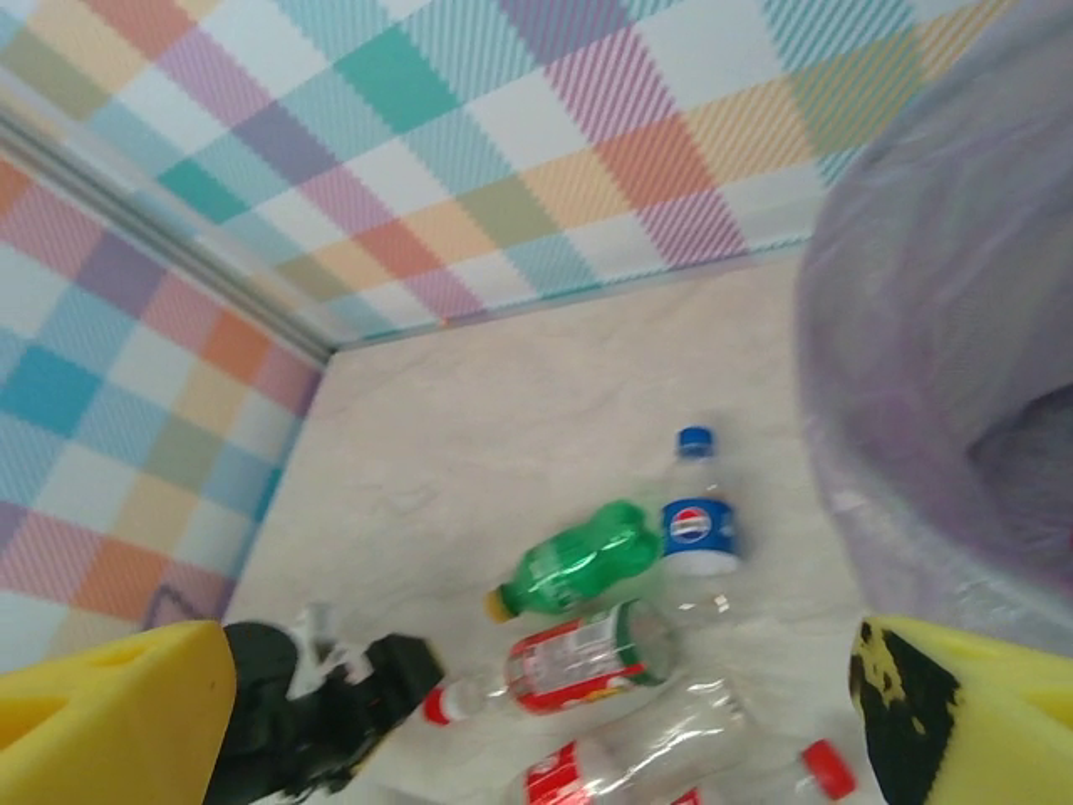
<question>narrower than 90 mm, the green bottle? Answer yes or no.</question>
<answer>Yes.</answer>
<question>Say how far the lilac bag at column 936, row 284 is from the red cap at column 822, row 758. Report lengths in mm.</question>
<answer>285</answer>
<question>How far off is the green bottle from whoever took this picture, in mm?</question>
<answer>529</answer>
